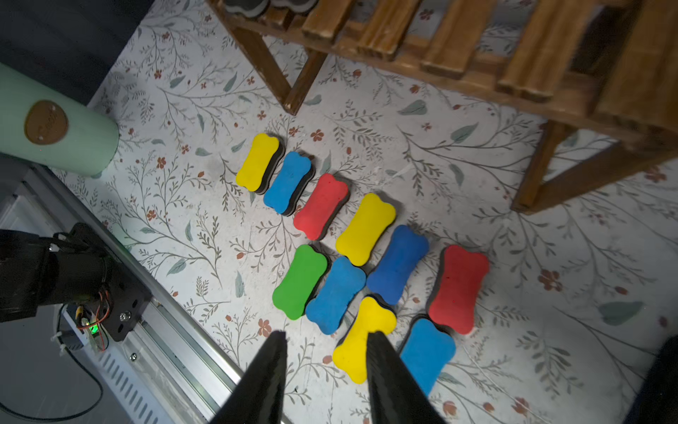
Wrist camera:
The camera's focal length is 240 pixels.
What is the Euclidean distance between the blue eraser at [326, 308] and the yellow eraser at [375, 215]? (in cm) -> 10.4 cm
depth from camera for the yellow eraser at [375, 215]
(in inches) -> 10.0 in
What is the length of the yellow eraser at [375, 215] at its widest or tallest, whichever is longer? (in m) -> 0.068 m
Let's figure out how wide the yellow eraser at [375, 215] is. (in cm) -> 3.4 cm
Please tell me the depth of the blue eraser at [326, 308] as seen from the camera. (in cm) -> 24.7 cm
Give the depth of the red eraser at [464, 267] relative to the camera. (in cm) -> 22.2 cm
